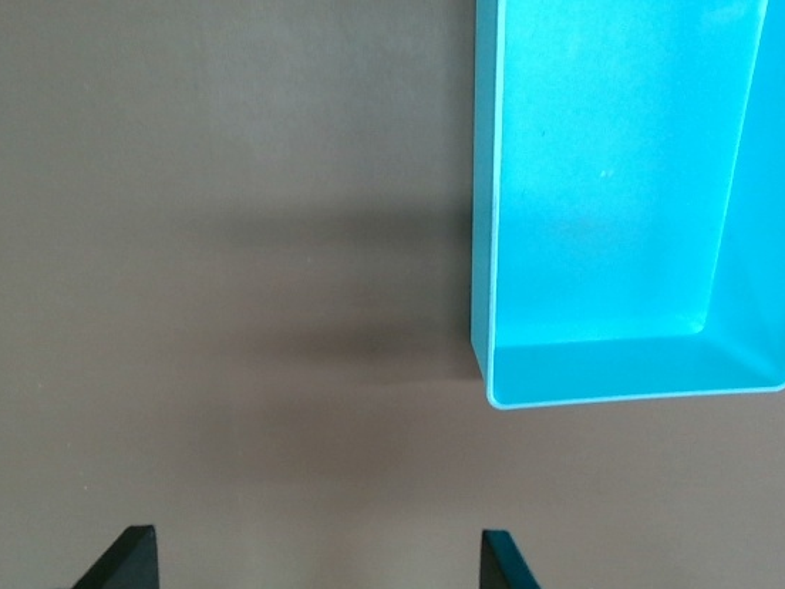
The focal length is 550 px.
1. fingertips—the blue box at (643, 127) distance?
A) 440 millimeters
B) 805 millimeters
A
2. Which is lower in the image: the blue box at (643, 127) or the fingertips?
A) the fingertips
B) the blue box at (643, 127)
A
